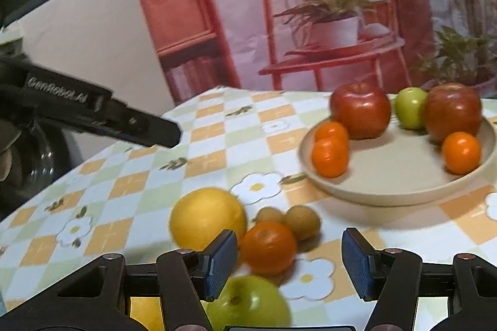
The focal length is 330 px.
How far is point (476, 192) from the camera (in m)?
0.24
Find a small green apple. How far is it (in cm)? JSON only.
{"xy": [411, 107], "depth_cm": 33.4}
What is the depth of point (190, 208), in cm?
23.1
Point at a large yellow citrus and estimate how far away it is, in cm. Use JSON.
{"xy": [208, 217], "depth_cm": 22.5}
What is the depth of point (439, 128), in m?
0.29
